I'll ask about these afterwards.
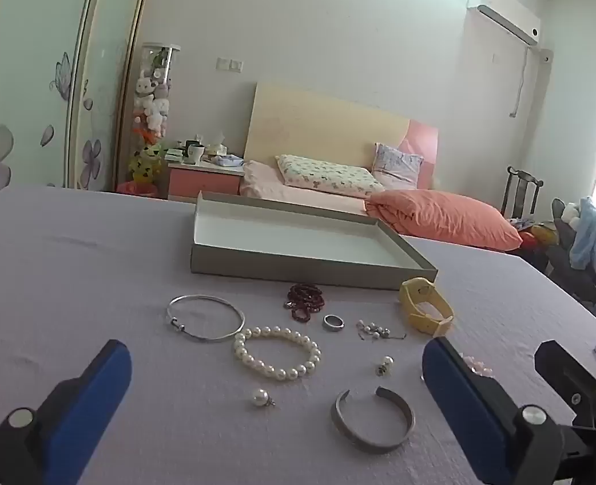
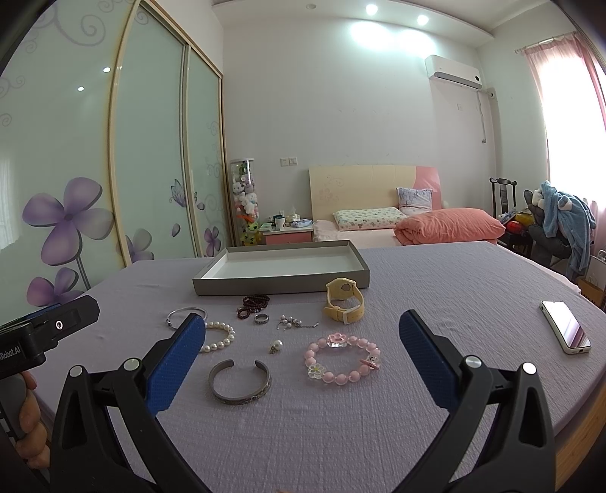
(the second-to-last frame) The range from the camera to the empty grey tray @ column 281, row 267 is 0.4 metres.
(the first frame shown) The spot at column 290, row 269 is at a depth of 0.4 metres.
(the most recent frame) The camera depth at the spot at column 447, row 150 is 2.3 metres.
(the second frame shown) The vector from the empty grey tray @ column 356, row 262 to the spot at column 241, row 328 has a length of 0.3 metres.
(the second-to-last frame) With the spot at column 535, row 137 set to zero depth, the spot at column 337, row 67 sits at -0.5 metres.
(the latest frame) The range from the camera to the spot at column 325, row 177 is 2.3 metres.
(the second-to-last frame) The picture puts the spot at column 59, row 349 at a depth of 0.2 metres.
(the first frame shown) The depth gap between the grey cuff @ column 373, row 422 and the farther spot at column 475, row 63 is 2.3 metres.
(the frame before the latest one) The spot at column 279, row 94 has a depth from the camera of 2.2 metres.
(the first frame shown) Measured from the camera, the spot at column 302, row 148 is 2.4 metres away.
